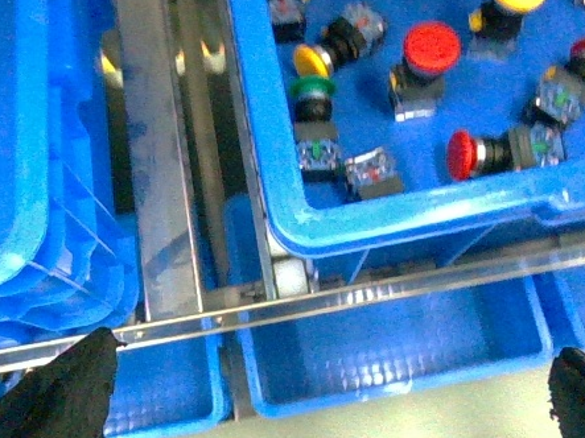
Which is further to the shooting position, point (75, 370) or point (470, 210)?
point (470, 210)

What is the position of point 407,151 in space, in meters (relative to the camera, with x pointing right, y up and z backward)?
(0.086, 0.051, -0.397)

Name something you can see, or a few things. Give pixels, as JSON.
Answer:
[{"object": "metal rail", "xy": [415, 288]}]

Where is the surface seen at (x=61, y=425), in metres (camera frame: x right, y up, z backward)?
(-0.034, -0.031, -0.077)

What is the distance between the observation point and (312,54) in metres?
0.40

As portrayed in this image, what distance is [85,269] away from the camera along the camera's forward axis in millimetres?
251

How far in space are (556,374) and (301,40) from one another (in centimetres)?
37.9

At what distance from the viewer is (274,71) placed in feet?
0.82

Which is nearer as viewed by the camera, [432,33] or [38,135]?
[38,135]

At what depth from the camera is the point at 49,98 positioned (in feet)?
0.77

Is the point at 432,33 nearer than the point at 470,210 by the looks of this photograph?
No

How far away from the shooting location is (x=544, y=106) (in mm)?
391

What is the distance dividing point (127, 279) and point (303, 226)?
0.15 metres

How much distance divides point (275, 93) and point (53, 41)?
112mm

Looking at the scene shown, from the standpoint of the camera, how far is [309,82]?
1.292 feet

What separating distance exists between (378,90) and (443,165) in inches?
3.19

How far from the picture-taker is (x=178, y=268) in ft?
1.09

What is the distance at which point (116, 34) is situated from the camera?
0.41m
